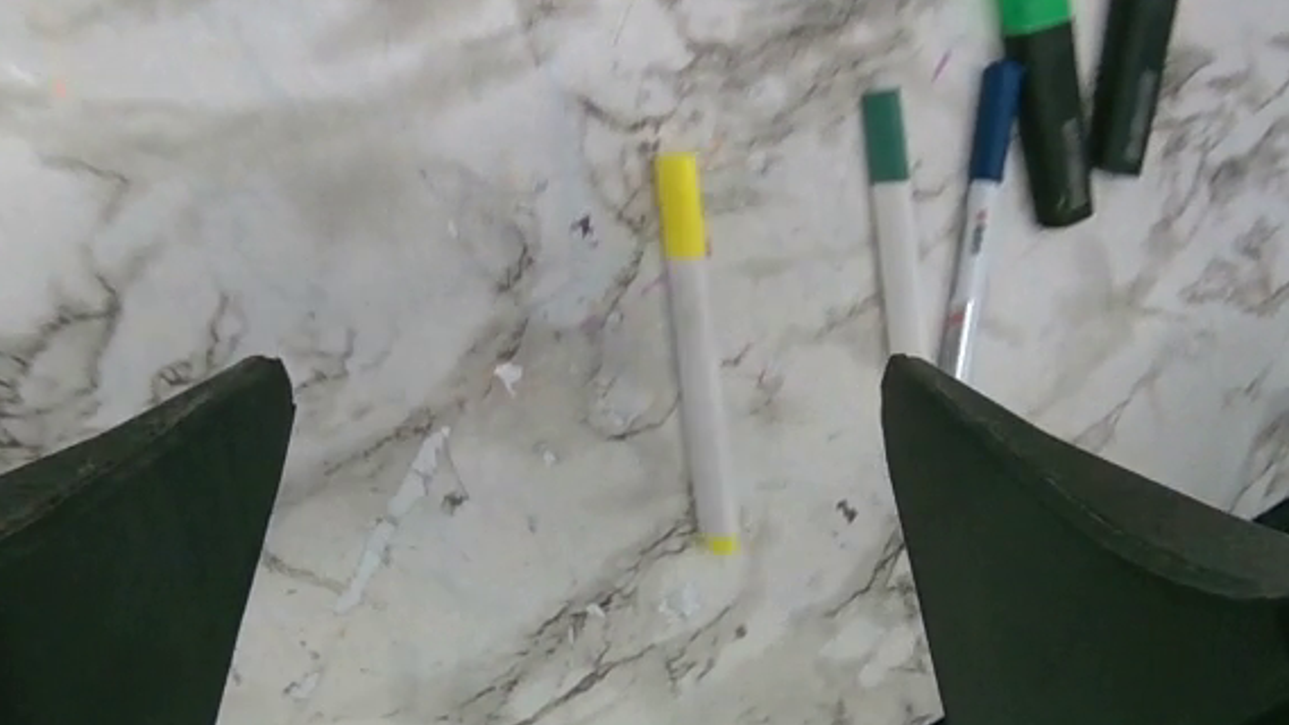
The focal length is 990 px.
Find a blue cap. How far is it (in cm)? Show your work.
Location: (1000, 96)
Opposite edges: (986, 179), (1005, 61)
Size in the image = √((1005 − 986)² + (179 − 61)²) = 120 px
True size ≈ 4.2 cm
Distance from the camera = focal length × true size ÷ size in the image = 990 × 4.2 ÷ 120 = 34.6 cm
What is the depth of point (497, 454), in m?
0.272
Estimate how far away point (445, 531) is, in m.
0.267
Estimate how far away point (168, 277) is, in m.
0.232
